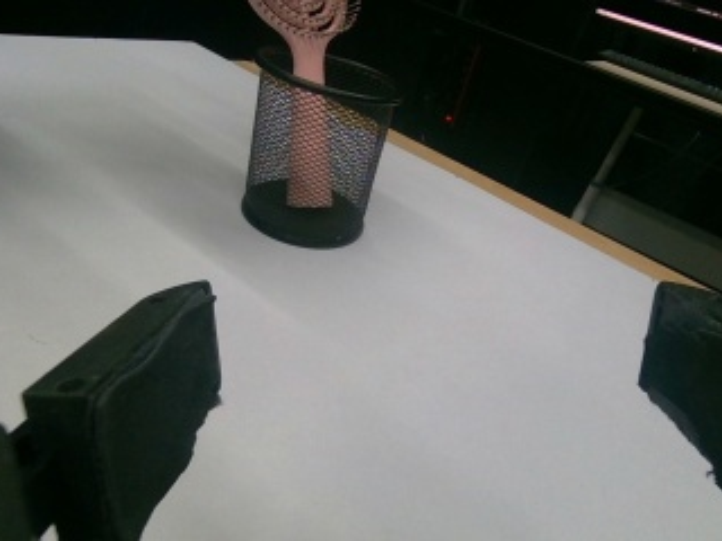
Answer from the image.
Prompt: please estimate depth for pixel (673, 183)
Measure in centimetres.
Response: 158.6

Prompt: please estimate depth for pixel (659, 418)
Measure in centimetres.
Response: 25.2

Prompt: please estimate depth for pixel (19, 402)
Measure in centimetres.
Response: 18.2

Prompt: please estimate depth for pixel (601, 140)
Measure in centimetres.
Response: 154.8

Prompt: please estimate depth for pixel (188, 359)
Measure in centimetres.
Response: 7.8

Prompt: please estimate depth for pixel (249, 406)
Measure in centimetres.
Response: 20.1

